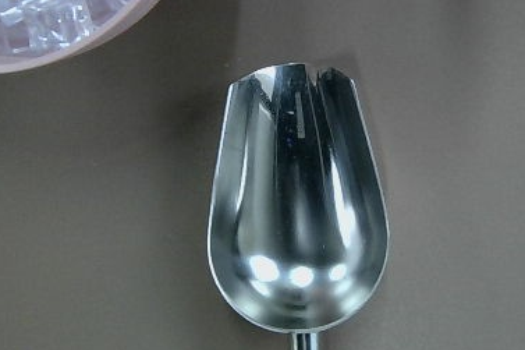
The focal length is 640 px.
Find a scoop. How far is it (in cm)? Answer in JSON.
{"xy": [298, 208], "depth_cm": 35.0}
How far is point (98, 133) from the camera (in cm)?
38.2
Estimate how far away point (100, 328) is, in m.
0.393
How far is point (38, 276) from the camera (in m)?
0.391
